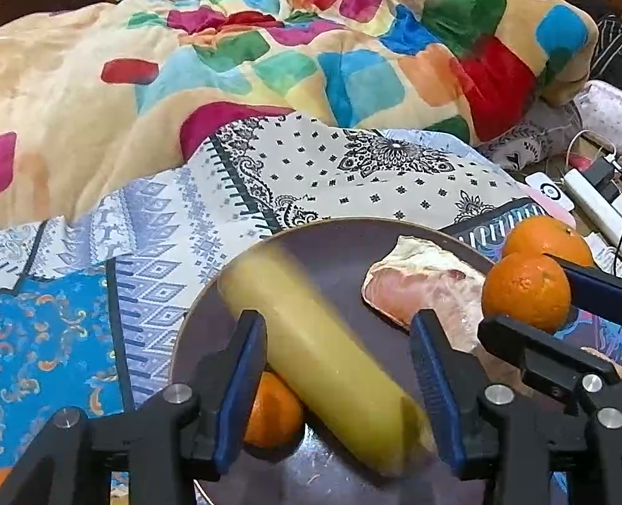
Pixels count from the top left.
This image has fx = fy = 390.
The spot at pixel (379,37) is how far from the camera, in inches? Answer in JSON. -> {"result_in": 25.1}
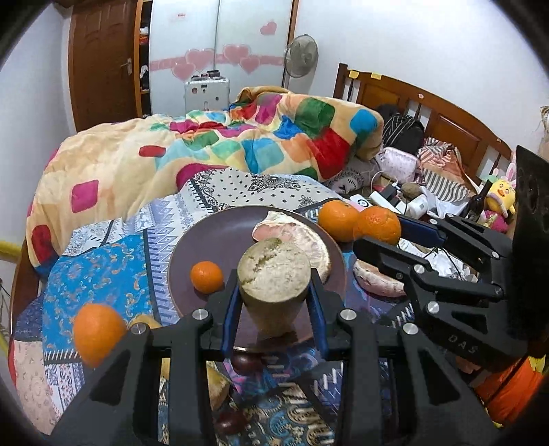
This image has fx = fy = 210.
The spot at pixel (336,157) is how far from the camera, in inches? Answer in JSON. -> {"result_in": 24.3}
